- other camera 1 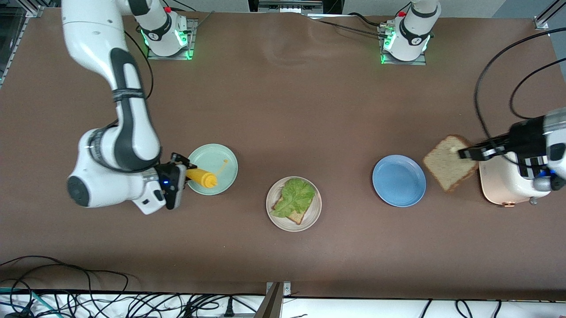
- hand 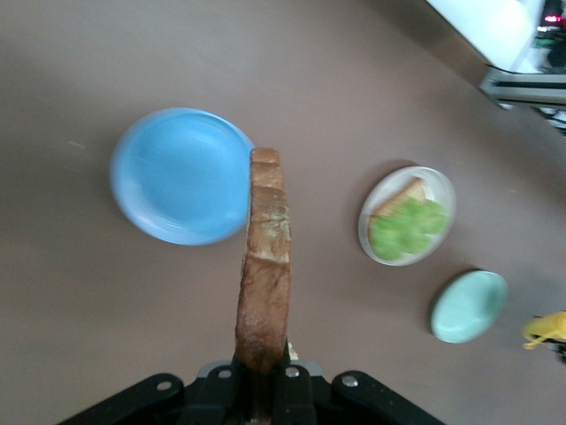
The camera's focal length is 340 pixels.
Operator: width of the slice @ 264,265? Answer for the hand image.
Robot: 1.8 centimetres
